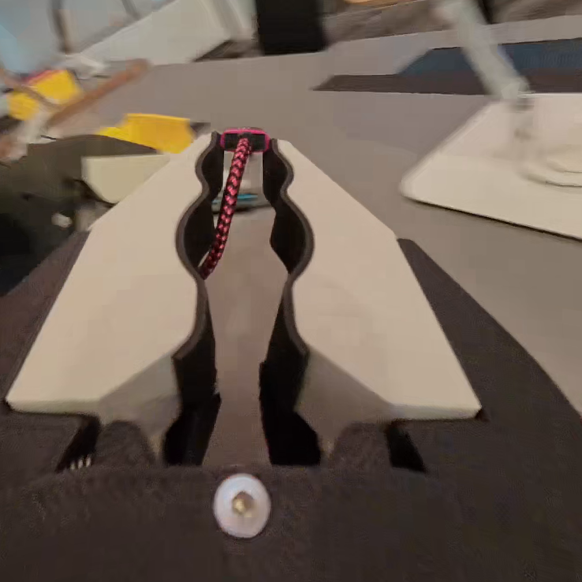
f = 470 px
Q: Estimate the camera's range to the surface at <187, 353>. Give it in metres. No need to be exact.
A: I'd estimate 0.07 m.
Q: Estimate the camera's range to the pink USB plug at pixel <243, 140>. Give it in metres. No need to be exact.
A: I'd estimate 0.13 m.
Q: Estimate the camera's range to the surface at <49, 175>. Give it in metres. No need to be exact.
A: I'd estimate 0.22 m.
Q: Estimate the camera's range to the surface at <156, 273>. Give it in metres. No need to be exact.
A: I'd estimate 0.08 m.
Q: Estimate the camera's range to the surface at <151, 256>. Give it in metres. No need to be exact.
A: I'd estimate 0.09 m.
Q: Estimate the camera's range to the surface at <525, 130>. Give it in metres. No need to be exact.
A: I'd estimate 0.38 m.
